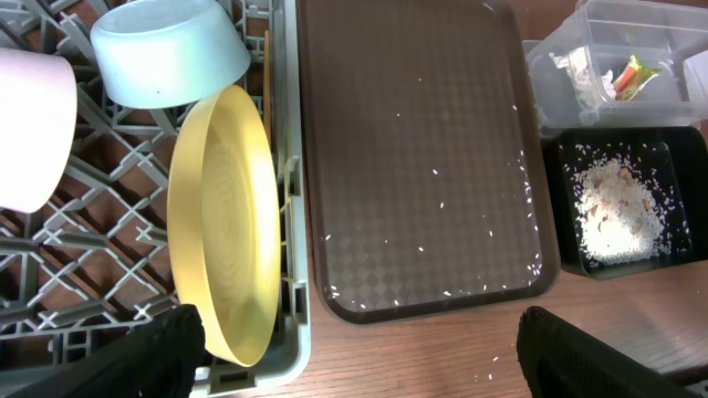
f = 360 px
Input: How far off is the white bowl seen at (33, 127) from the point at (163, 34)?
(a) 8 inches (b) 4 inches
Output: (b) 4 inches
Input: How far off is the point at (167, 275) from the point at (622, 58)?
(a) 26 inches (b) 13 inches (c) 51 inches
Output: (a) 26 inches
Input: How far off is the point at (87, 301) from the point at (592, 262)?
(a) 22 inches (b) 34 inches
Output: (a) 22 inches
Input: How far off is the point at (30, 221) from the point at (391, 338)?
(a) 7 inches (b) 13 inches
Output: (b) 13 inches
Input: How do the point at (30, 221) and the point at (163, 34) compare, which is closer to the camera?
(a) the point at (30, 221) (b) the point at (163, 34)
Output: (b) the point at (163, 34)
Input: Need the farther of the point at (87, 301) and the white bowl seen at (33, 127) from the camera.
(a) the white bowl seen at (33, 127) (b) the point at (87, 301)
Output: (b) the point at (87, 301)
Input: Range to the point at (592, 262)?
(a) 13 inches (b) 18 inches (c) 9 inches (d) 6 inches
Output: (b) 18 inches
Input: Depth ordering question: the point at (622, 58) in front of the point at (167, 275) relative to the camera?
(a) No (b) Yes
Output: (a) No
